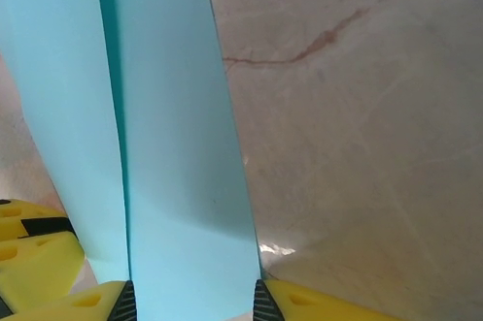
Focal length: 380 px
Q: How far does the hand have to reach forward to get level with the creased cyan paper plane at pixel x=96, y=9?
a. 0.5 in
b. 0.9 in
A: b. 0.9 in
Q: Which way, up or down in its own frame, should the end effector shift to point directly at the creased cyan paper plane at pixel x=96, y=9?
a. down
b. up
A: b. up
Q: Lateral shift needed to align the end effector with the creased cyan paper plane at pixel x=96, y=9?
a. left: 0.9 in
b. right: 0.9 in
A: a. left: 0.9 in
